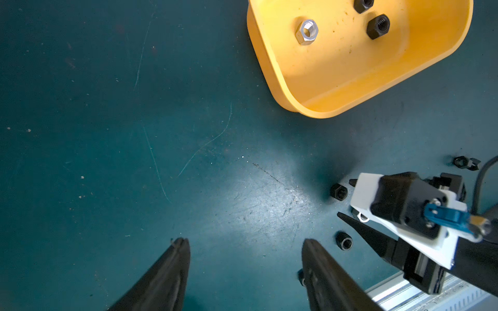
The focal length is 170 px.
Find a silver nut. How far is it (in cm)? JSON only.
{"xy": [306, 33], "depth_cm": 22.5}
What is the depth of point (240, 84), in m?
0.22
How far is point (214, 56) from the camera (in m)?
0.21
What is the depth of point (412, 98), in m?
0.27
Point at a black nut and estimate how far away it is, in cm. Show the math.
Position in the image: (377, 27)
Edges: (374, 18), (382, 35)
Size in pixels = √((382 - 374)² + (35 - 18)²) = 19 px
Real size ≈ 2.4 cm
Distance = focal length × real size / size in pixels = 170 × 2.4 / 19 = 21.5 cm
